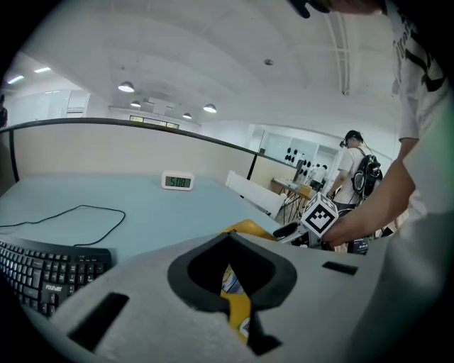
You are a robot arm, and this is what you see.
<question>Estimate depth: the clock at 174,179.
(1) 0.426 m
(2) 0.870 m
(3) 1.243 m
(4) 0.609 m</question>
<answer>1</answer>
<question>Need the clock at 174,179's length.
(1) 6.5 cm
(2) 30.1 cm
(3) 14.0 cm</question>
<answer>3</answer>
